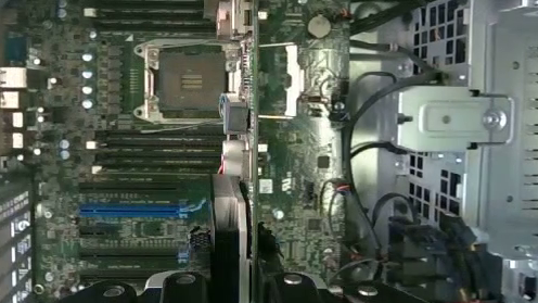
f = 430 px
Query: For the silver bracket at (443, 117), the stationary target, which direction must the motherboard at (122, 137) be moved horizontally in the image?
Result: right
Query: which way does the square cpu chip need to move to get to the silver bracket? left or right?
Result: right
Query: With respect to the picture, does the motherboard at (122, 137) head down or up to reach the square cpu chip?
Result: up
Query: Is the width of the silver bracket under 30 mm?
Result: nope
Query: Looking at this image, is the square cpu chip narrow enough for a gripper whose fingers open to 100 mm?
Result: yep
